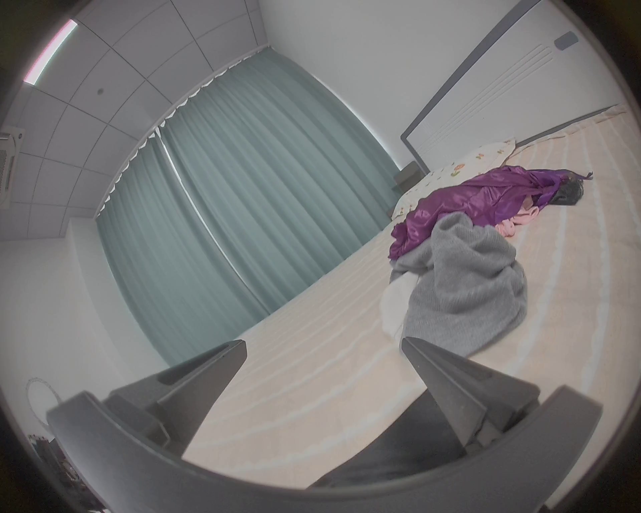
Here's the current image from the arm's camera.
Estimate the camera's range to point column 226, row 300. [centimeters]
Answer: About 141.2 centimeters.
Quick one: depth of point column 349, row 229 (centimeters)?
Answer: It's about 140.5 centimeters away.
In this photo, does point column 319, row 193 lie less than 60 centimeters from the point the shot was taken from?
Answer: No.
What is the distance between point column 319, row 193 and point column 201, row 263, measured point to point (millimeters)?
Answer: It comes to 1214 millimeters.
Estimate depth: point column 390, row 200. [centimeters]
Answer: Around 146.0 centimeters.
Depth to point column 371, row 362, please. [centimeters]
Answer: It's about 23.1 centimeters away.
